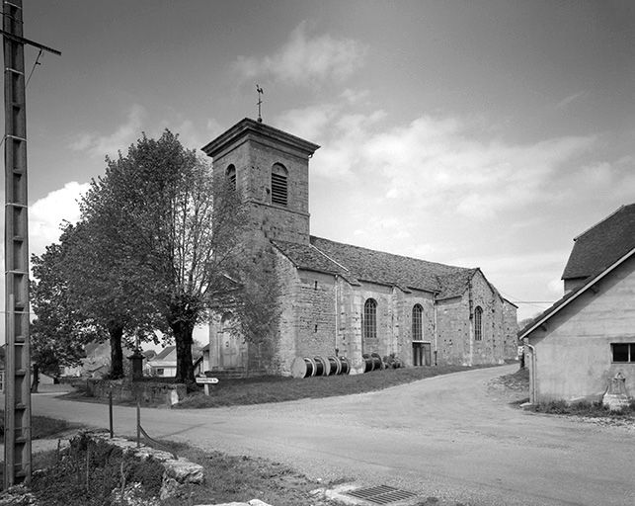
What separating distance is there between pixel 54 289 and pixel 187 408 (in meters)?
20.0

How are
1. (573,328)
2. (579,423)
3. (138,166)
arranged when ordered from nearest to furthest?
1. (579,423)
2. (573,328)
3. (138,166)

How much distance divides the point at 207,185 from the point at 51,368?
106ft

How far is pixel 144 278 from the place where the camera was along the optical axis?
69.4ft

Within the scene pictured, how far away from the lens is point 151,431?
1349cm

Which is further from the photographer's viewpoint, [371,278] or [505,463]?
[371,278]

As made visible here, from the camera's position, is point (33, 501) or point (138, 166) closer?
point (33, 501)

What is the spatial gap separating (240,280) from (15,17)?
15.6 meters

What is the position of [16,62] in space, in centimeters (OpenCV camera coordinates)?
(-561, -354, 973)

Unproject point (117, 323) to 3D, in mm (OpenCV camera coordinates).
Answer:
(-10832, 3815, 28219)

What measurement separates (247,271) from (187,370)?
521 centimetres

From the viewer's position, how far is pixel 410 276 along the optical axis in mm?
43719

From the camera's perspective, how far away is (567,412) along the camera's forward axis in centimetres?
1627

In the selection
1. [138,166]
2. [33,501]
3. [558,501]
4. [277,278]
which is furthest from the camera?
[277,278]

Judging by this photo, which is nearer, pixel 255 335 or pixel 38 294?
pixel 255 335

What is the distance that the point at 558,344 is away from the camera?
57.8 feet

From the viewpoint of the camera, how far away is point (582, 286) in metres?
17.4

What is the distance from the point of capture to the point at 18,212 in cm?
948

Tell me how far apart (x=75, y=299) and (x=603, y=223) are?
27936mm

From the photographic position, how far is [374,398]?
71.7 ft

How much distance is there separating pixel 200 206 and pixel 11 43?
14017mm

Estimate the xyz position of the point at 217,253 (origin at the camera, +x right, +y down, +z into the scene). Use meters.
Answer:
(-4.50, 0.02, 23.56)

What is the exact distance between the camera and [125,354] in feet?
260
